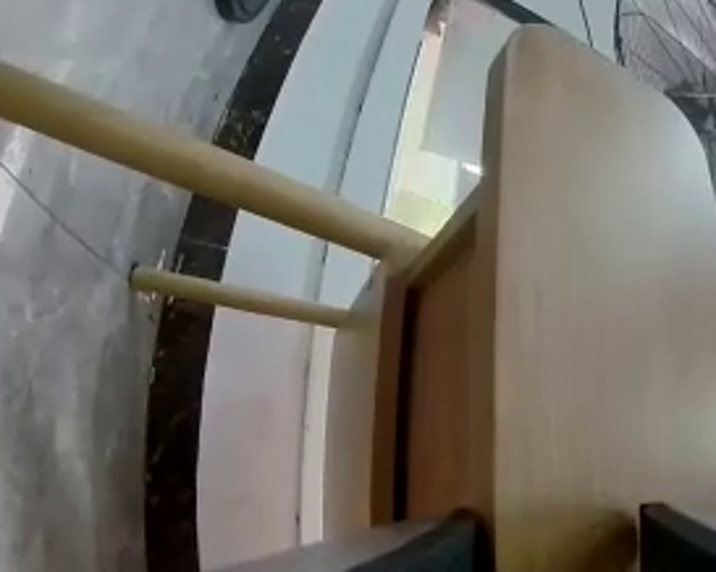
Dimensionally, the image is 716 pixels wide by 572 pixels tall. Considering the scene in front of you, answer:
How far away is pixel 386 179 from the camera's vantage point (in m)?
0.956

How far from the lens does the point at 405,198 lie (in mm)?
1231

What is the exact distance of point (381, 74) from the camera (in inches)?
40.44

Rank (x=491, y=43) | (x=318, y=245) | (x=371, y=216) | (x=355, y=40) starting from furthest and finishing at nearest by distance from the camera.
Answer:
(x=491, y=43) → (x=355, y=40) → (x=318, y=245) → (x=371, y=216)

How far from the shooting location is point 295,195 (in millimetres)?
303

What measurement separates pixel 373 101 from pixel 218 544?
1.006m

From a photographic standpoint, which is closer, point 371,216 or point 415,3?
point 371,216

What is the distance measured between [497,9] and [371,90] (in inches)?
15.27

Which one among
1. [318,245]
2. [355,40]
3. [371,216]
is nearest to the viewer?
[371,216]

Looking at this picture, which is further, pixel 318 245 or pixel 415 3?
pixel 415 3

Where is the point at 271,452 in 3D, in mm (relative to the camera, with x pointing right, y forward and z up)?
(-175, 762, -301)

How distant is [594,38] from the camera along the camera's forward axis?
157.0cm

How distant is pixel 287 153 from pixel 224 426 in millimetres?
571

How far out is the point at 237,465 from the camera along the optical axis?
74.7 centimetres

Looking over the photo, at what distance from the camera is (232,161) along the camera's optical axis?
0.296m

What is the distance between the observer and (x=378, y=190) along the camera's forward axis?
94.0cm

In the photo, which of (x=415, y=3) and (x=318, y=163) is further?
(x=415, y=3)

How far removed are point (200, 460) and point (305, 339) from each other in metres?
0.294

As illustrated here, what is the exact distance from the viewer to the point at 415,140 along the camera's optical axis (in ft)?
4.190

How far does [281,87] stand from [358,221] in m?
0.808

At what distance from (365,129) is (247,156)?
0.902 ft

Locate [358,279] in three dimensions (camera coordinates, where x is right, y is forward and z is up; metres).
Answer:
(0.000, 0.870, 0.014)

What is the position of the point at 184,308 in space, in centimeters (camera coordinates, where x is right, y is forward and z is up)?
(-32.9, 81.2, -3.8)
